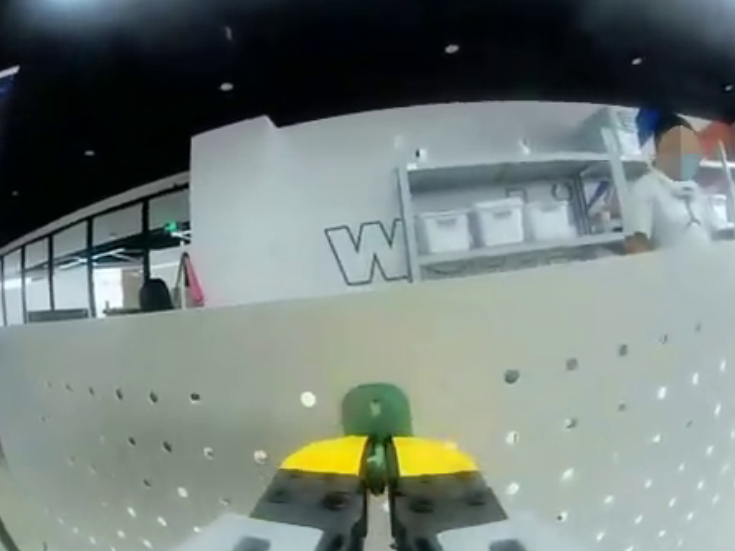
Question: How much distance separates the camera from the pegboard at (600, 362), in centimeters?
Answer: About 11.4 centimeters

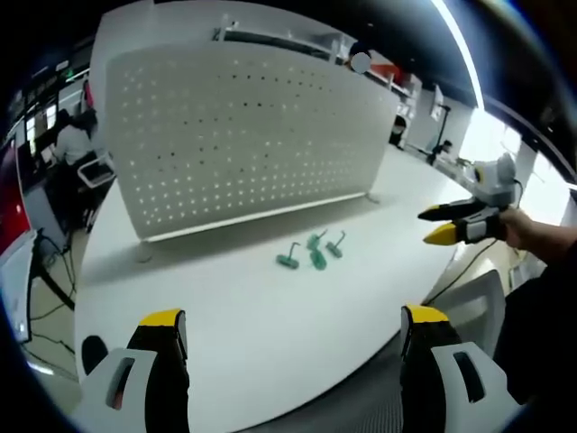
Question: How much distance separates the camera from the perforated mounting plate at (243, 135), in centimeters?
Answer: About 31.6 centimeters

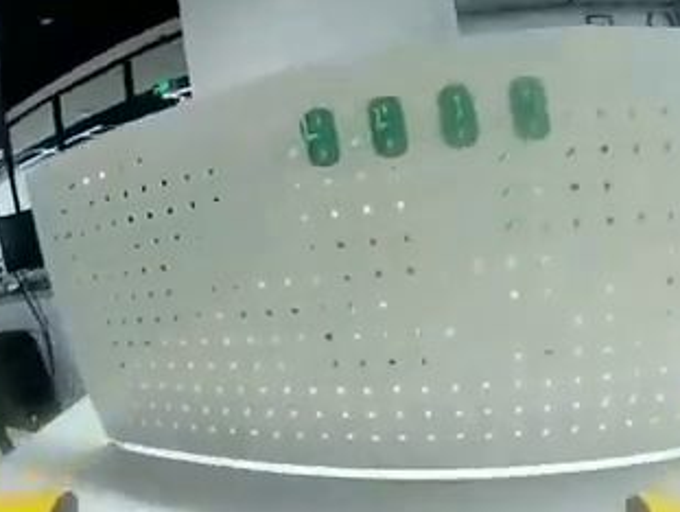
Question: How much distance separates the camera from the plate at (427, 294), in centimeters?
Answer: About 35.3 centimeters

